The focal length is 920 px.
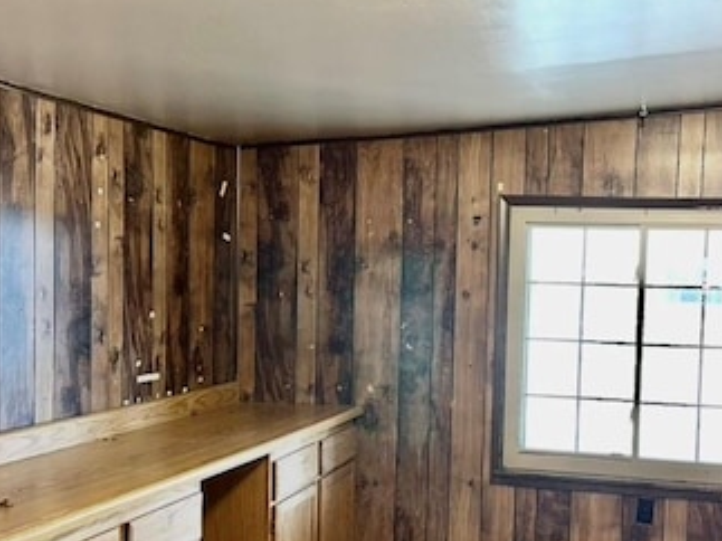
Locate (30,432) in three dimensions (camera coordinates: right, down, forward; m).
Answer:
(-1.04, 0.52, 3.08)

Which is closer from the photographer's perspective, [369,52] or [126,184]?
[369,52]

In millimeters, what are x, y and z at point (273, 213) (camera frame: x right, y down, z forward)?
(-392, -259, 4412)

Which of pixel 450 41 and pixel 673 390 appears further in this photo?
pixel 673 390

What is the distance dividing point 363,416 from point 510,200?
120 cm

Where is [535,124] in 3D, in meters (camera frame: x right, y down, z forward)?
(0.77, -0.64, 4.01)

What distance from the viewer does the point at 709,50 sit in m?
2.82

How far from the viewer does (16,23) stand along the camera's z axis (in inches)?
93.6

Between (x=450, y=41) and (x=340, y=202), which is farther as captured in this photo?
(x=340, y=202)

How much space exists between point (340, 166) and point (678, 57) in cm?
181

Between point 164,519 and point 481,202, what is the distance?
2.02 metres

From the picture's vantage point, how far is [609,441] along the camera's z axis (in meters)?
3.93

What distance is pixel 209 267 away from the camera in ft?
14.2

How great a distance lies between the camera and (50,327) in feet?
10.6

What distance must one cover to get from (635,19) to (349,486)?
8.28 ft

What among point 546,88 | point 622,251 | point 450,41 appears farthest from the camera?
point 622,251

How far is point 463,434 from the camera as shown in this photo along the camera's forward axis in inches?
162

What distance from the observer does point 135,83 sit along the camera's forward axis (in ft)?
10.1

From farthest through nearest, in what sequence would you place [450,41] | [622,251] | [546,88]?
[622,251] → [546,88] → [450,41]

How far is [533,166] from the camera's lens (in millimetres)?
4026

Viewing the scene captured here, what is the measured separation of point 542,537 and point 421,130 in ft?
6.18

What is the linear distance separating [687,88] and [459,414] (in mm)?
1713

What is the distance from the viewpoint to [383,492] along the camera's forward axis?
4.23m
